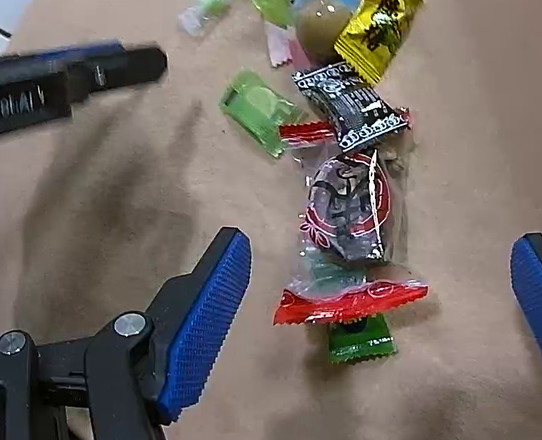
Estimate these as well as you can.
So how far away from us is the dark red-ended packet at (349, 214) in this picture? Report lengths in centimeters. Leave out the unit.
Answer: 15.4
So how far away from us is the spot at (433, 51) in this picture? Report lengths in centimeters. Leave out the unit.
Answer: 17.0
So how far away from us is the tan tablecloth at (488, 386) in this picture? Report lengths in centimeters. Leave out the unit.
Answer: 15.0
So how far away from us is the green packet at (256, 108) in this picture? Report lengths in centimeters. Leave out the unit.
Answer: 20.5
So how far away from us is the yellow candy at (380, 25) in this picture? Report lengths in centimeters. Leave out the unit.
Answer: 16.6
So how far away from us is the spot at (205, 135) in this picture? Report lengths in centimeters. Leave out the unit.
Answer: 21.9
